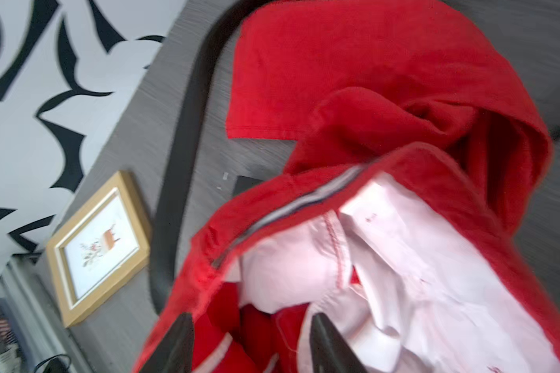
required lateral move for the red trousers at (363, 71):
right
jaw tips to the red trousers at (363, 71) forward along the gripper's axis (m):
0.233
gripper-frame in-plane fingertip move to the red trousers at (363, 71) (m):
right 0.109, then up 0.054
